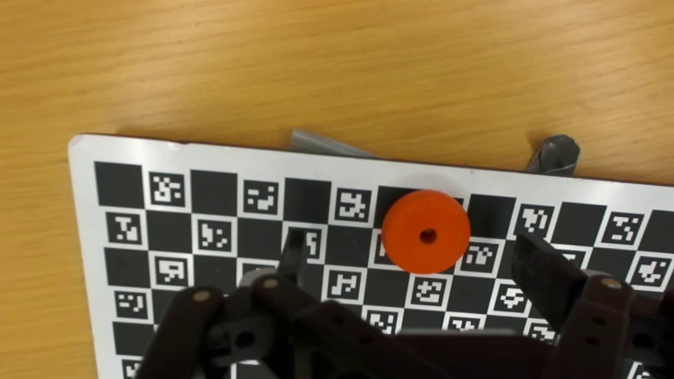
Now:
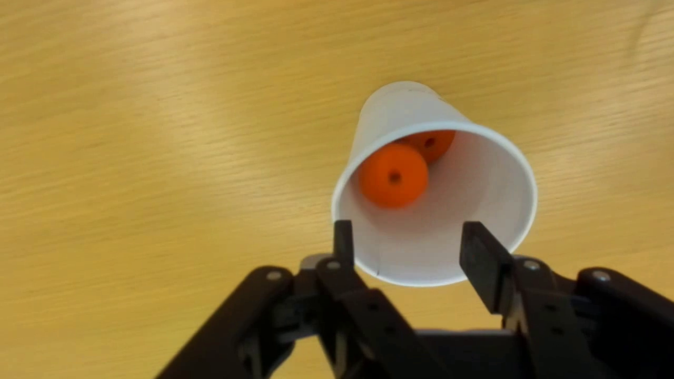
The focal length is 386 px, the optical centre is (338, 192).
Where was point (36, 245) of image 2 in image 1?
out of view
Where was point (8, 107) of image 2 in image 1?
out of view
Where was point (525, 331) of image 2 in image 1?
on the gripper
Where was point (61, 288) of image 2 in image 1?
out of view
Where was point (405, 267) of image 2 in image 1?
out of view
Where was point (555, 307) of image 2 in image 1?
on the gripper
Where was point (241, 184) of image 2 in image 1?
out of view
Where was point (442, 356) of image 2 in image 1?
on the gripper
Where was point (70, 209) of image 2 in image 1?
out of view
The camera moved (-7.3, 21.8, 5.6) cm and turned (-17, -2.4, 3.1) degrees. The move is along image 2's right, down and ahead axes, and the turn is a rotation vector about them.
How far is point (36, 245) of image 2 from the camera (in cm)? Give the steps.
Match in image 1: out of view, so can't triangulate
Depth by eye ≈ 32.2 cm
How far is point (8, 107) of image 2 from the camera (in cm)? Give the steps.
Match in image 1: out of view, so can't triangulate
Depth by eye ≈ 25.9 cm
